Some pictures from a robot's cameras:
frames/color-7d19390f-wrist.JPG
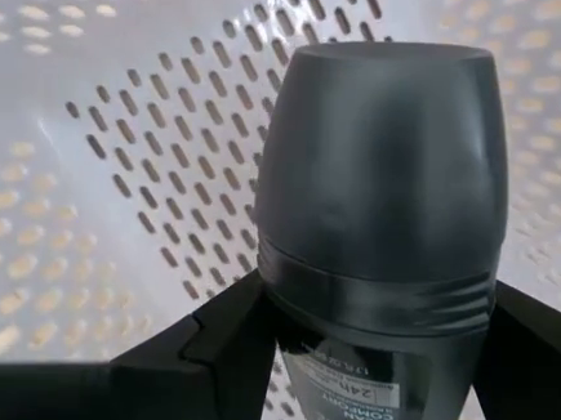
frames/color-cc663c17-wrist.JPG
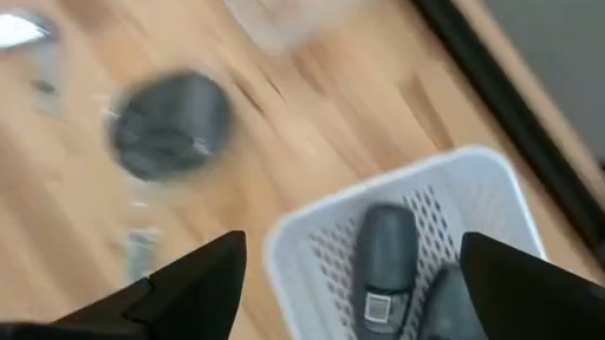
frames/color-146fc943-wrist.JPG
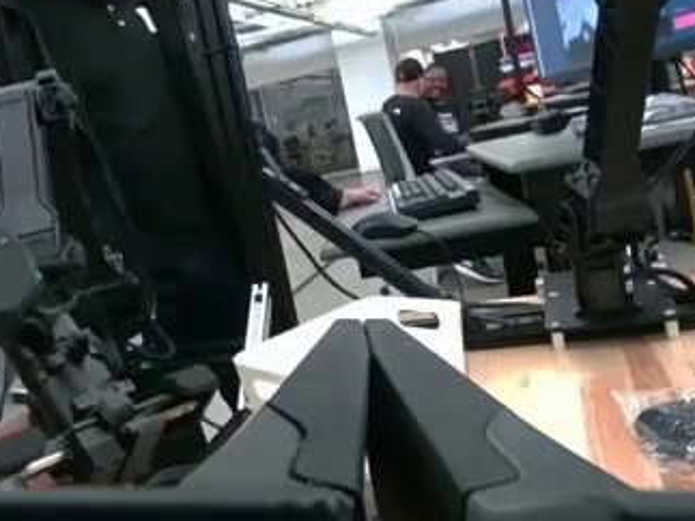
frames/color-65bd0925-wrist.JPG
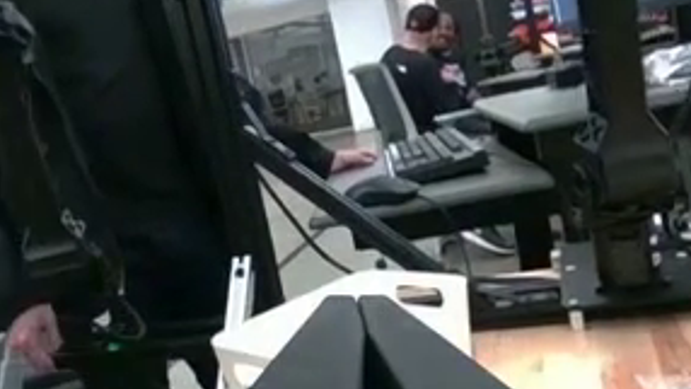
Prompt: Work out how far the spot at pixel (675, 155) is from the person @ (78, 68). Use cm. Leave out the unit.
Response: 94.7

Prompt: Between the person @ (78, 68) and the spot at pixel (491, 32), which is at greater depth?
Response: spot at pixel (491, 32)

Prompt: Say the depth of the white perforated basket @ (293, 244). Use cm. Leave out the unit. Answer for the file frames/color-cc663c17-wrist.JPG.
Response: 29.7

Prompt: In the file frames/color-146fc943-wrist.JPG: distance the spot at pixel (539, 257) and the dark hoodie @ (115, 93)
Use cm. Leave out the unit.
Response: 81.2

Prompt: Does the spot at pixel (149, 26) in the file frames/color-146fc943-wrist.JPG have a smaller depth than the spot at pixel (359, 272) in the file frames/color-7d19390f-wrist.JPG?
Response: No

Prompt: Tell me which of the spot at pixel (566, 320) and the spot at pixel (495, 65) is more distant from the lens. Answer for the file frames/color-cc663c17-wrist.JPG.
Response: spot at pixel (495, 65)

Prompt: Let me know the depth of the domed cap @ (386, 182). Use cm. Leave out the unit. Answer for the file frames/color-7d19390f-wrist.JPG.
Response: 6.4

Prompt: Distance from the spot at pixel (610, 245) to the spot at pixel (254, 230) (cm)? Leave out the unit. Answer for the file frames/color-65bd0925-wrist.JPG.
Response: 34.5

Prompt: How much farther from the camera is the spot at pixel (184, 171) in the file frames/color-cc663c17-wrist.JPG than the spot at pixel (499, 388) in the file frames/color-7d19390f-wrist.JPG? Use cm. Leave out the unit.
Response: 22.8

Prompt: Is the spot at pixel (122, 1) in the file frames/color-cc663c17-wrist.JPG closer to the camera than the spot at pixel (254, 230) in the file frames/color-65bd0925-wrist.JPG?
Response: Yes

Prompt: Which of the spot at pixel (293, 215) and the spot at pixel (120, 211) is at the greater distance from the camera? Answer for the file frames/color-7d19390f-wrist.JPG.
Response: spot at pixel (120, 211)

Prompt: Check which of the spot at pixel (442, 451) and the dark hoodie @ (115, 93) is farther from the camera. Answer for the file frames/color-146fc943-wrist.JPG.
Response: dark hoodie @ (115, 93)

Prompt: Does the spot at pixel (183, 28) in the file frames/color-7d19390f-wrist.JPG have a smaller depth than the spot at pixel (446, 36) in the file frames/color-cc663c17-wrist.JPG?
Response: Yes

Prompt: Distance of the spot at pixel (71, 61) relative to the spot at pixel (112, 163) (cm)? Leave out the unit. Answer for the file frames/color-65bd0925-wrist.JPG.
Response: 18.1

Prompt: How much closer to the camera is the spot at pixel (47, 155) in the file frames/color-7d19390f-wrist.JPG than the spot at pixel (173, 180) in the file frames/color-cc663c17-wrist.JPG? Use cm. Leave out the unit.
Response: 16.6

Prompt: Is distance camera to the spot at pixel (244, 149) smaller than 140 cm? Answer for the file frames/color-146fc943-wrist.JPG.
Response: Yes

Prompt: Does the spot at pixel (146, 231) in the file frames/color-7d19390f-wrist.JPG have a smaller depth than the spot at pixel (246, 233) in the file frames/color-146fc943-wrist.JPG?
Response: Yes

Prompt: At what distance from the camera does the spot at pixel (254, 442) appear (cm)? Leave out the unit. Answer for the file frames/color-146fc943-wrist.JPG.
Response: 6.8

